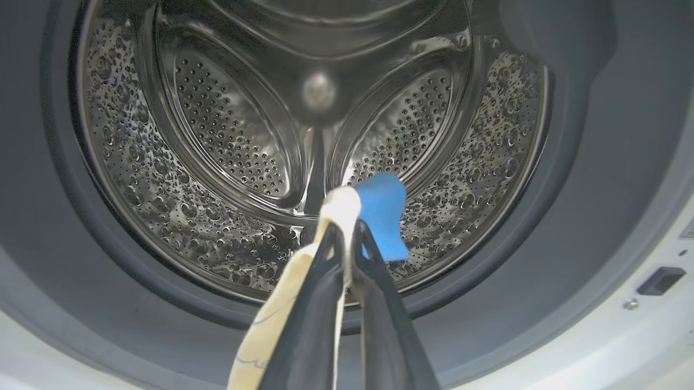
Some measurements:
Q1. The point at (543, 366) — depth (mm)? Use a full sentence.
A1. The camera is separated from the point at (543, 366) by 204 millimeters.

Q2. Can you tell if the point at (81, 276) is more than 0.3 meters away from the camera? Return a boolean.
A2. False

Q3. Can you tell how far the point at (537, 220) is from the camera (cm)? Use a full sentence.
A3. Seen from the camera, the point at (537, 220) lies at a depth of 17.5 centimeters.

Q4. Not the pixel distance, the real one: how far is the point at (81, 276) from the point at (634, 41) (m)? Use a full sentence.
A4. The 3D distance between the point at (81, 276) and the point at (634, 41) comes to 0.267 meters.

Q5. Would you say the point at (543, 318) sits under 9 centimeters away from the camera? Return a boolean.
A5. False

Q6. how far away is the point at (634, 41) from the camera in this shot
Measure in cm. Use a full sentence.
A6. In camera coordinates, the point at (634, 41) has a depth of 9.1 centimeters.

